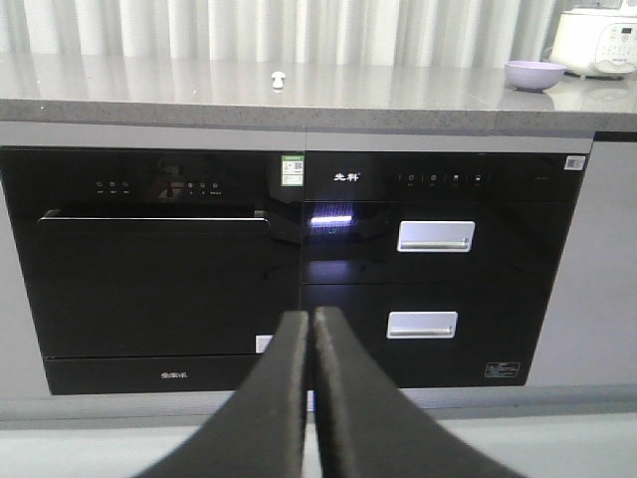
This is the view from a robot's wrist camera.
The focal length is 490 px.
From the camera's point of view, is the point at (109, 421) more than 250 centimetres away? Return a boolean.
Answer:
False
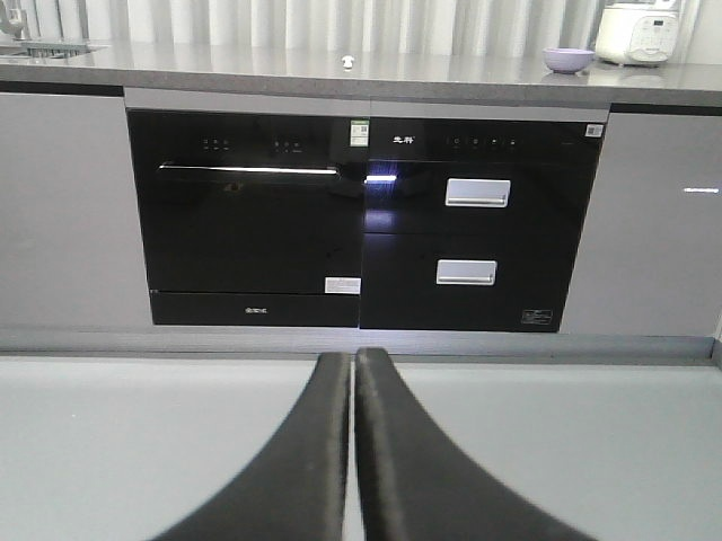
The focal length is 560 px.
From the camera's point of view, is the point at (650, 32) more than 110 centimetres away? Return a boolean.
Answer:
True
